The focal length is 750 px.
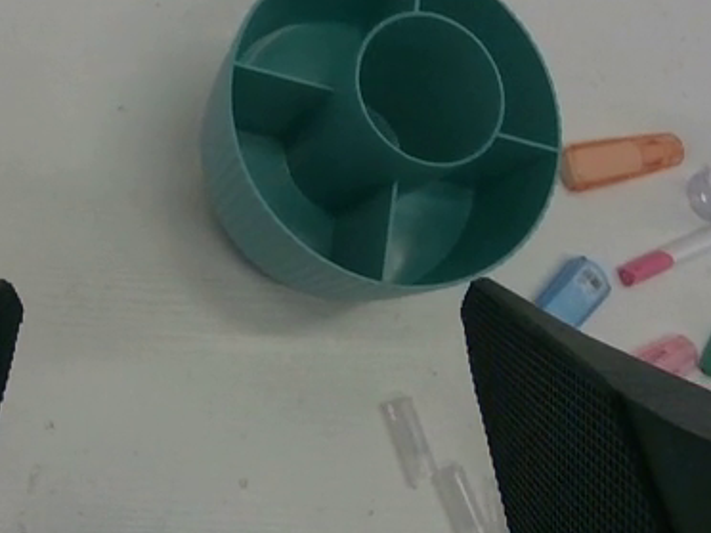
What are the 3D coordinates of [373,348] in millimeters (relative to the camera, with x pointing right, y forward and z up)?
(8, 387, -41)

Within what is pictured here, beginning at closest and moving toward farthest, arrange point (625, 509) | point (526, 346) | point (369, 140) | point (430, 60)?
point (625, 509) → point (526, 346) → point (369, 140) → point (430, 60)

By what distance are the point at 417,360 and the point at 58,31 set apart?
0.247 meters

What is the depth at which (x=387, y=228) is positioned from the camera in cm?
29.9

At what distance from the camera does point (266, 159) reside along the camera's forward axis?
13.67 inches

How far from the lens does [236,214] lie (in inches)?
12.25

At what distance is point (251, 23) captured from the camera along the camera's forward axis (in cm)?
29.8

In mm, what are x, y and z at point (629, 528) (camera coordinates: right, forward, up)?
(30, 89, -29)

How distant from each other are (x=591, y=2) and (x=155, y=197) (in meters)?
0.302

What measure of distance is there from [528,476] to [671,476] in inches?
1.67

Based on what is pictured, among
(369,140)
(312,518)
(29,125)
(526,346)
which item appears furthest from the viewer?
(312,518)

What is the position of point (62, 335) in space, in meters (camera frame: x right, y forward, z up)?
(-0.135, 0.333, -0.032)

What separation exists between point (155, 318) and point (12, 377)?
0.226ft

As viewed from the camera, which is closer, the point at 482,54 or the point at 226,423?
the point at 482,54

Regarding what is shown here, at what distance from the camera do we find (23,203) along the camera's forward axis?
33.4cm

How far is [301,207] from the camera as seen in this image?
0.355 metres

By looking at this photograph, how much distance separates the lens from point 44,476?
12.70 inches

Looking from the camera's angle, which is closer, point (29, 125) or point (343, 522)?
point (29, 125)

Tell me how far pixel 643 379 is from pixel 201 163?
297mm

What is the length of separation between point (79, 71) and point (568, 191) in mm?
280

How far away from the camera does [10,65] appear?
339mm

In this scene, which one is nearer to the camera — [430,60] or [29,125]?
[430,60]

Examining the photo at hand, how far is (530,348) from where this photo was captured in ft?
0.385
